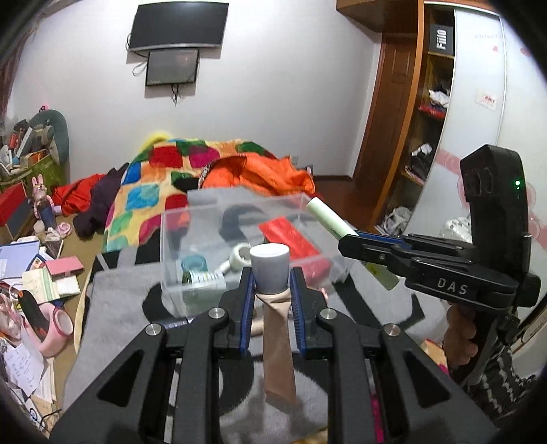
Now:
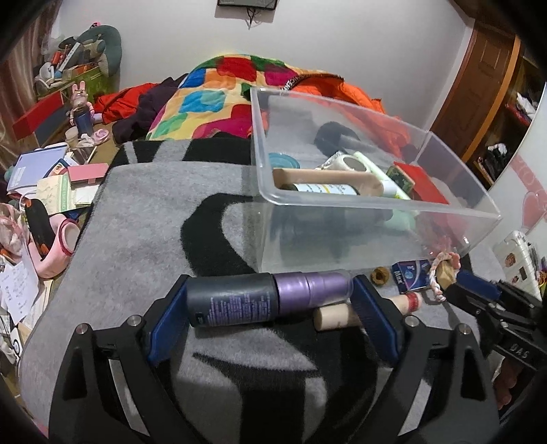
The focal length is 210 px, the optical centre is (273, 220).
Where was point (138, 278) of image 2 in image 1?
[126, 332]
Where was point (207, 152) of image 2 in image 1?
[148, 255]
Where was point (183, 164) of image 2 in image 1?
[135, 267]
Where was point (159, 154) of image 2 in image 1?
[120, 260]
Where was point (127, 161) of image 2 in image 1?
[102, 268]
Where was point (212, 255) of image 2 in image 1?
[159, 316]
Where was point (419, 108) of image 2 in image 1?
[344, 139]
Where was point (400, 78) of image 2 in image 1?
[319, 117]
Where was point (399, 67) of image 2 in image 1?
[316, 107]
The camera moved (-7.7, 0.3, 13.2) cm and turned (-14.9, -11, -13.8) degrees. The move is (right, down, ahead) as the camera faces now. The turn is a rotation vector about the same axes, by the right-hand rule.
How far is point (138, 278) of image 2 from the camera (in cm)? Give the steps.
Match in image 1: (126, 332)
Lens distortion: too large to triangulate
Estimated depth ~ 11.0 cm
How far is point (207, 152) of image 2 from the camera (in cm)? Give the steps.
Match in image 1: (148, 255)
Lens distortion: too large to triangulate
Estimated depth ~ 21.5 cm
